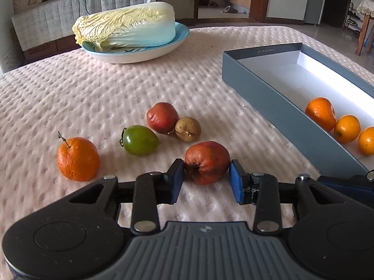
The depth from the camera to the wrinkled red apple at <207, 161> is 13.5 centimetres.
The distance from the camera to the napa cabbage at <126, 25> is 30.7 centimetres.
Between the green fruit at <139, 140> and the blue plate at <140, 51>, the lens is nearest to the green fruit.
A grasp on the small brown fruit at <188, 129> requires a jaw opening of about 2.5 centimetres.
